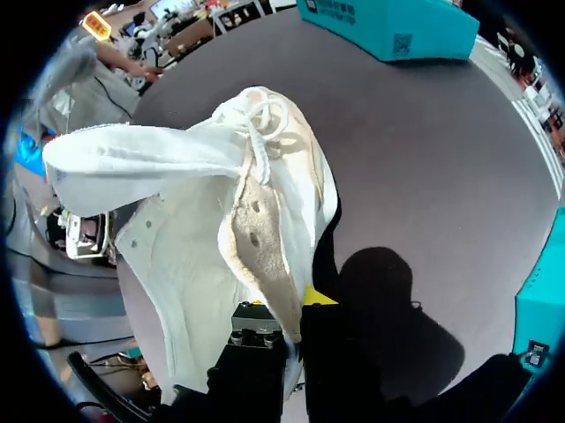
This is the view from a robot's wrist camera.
Give me the range from the camera to the surface at (388, 102). Measure in centimetres.
18.3
The surface at (395, 246) and the surface at (335, 90): which is further from the camera?
surface at (335, 90)
is the surface at (343, 246) closer than 24 cm to the camera
Return a boolean.
true
How far away from the viewer does the surface at (327, 107) sit, in centimetres?
20.1
Work out how far the surface at (340, 238) is from the camera's viewpoint. Measure in centimetres.
16.8
Say the depth of the surface at (438, 176). Measure in centimetres.
15.3
